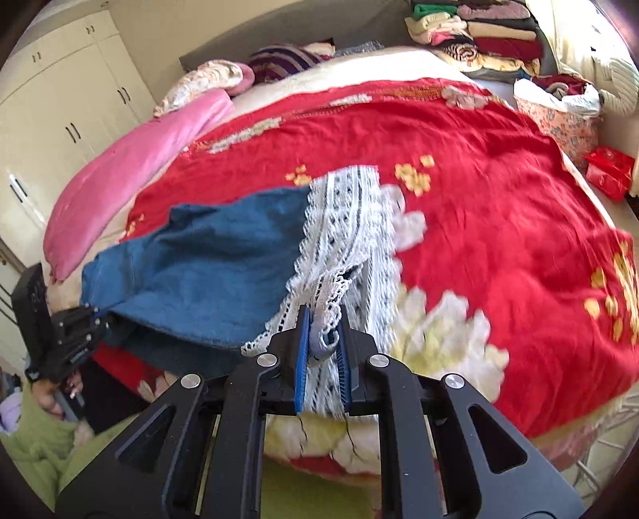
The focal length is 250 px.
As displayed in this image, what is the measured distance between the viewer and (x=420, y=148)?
10.65 inches

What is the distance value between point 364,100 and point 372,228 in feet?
1.395

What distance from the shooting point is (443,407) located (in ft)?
0.191

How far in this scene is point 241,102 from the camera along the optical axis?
1.087 metres

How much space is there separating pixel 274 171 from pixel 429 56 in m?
1.098

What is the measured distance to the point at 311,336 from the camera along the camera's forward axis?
0.110m

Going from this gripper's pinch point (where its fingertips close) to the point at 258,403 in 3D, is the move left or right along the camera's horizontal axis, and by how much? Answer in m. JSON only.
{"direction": "left", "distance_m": 0.018}

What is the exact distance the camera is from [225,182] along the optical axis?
0.395 m

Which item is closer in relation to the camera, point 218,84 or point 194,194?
point 194,194

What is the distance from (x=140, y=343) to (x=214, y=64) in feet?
5.301

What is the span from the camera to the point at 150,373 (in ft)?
0.722

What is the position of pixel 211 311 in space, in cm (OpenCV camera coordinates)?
(-10.0, 5.3, 20.8)

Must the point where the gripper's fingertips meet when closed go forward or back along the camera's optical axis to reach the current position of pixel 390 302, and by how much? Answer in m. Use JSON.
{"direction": "forward", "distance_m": 0.046}

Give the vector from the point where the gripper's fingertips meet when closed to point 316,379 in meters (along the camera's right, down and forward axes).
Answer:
(-0.003, 0.047, 0.020)

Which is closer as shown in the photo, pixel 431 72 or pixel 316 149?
pixel 316 149

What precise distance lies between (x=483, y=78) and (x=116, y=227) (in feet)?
6.272

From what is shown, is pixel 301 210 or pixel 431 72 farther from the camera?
pixel 431 72

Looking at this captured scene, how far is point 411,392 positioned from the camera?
0.196 feet

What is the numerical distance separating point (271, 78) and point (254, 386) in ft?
5.554

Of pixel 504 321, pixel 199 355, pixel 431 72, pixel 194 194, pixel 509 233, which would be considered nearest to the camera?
pixel 504 321

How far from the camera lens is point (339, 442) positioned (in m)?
0.133

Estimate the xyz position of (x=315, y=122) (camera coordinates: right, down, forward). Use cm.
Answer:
(-0.8, -26.7, 44.5)

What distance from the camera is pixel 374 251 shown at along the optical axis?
191 mm

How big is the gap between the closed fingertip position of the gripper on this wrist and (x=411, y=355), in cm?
7.4

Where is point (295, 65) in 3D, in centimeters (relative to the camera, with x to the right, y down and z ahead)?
(-15.2, -120.1, 121.5)

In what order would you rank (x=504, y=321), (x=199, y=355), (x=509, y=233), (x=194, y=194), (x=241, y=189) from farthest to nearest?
(x=194, y=194)
(x=241, y=189)
(x=199, y=355)
(x=509, y=233)
(x=504, y=321)

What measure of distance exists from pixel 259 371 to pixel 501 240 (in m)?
0.211
